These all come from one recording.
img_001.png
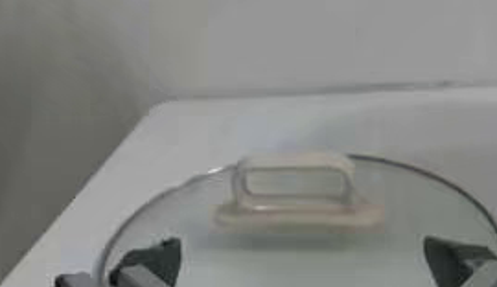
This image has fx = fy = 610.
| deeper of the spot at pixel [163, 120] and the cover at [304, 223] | the spot at pixel [163, 120] |
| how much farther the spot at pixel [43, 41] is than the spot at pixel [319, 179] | 348mm |
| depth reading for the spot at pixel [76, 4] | 755mm |
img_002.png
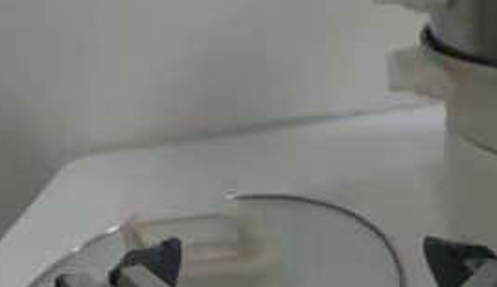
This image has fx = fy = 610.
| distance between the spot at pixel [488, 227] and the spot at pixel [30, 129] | 579mm |
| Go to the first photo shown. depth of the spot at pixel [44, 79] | 803mm |
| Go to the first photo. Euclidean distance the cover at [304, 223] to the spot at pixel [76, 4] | 478mm |
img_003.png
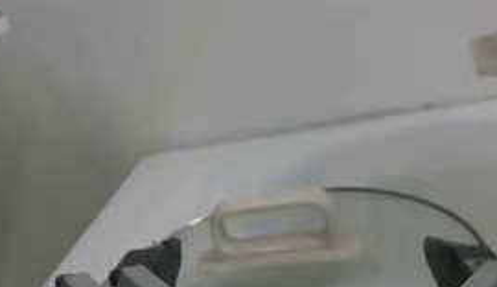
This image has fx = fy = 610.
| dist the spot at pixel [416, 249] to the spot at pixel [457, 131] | 236mm |
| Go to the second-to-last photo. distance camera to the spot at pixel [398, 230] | 478mm |
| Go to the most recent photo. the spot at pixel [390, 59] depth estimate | 707mm |
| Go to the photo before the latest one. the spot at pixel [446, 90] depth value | 386mm |
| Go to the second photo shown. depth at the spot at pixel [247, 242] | 422mm |
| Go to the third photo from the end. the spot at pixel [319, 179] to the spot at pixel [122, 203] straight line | 196mm |
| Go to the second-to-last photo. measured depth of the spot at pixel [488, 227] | 384mm |
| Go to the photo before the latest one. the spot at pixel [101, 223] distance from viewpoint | 580mm |
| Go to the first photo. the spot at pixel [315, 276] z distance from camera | 409mm |
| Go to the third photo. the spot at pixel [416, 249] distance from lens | 441mm |
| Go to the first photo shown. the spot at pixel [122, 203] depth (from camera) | 541mm |
